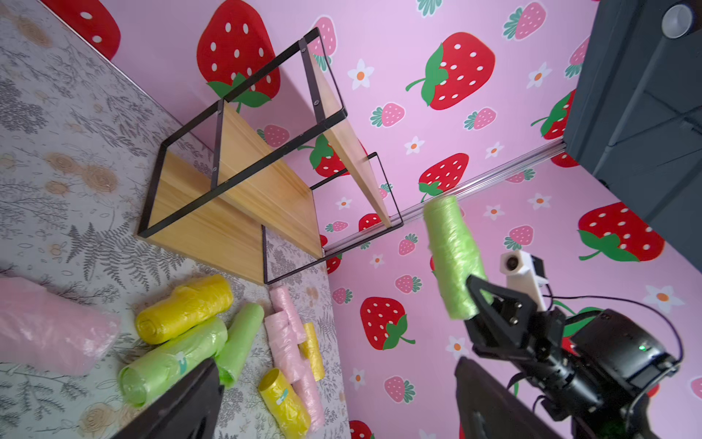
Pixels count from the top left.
Planning a pinch grasp: is the yellow roll at column 203, row 297 narrower than the 1.2 inches finger gap? True or false?
False.
The pink roll at column 57, row 336 and the yellow roll at column 203, row 297: which of them is farther from the lens?
The yellow roll.
Tell me the distance between the camera and the plain green roll at column 154, row 371.
12 inches.
